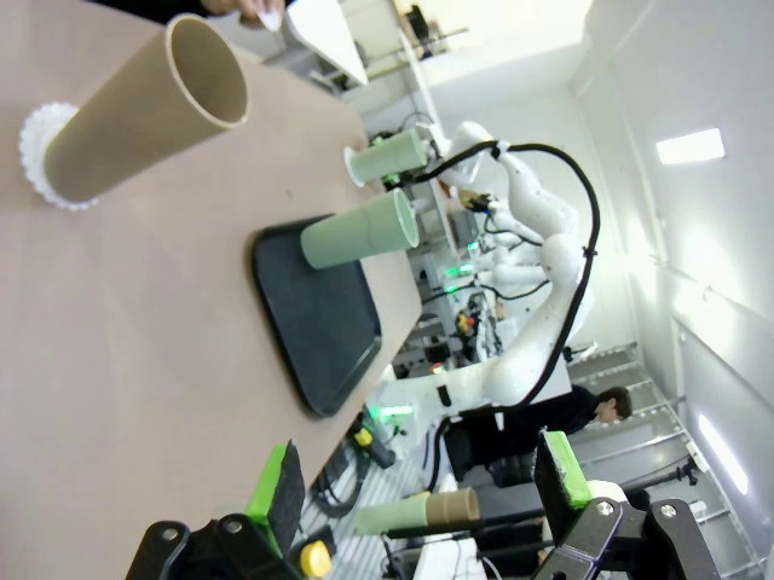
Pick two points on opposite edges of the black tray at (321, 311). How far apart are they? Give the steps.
Real span: about 26.4 cm
Edges: (288, 223), (352, 389)
Span in the image = sqrt((352 - 288)^2 + (389 - 223)^2) = 178 px
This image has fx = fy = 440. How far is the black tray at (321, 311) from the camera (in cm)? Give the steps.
Distance = focal length * real span / span in the image = 440 * 26.4 / 178 = 65.3 cm
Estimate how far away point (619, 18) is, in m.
2.79
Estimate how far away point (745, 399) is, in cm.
272.5
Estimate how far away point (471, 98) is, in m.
4.17
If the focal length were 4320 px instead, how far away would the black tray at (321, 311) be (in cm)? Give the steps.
Distance = focal length * real span / span in the image = 4320 * 26.4 / 178 = 640.7 cm
